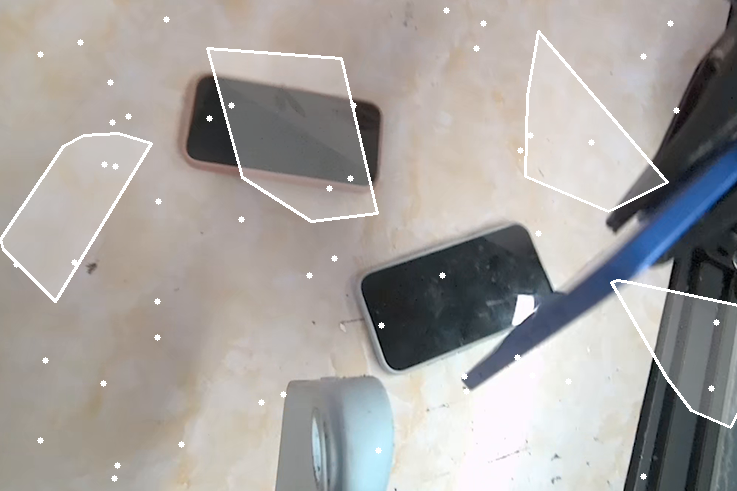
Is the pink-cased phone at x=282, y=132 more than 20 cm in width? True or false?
False.

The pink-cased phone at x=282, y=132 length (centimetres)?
It measures roughly 15.2 cm.

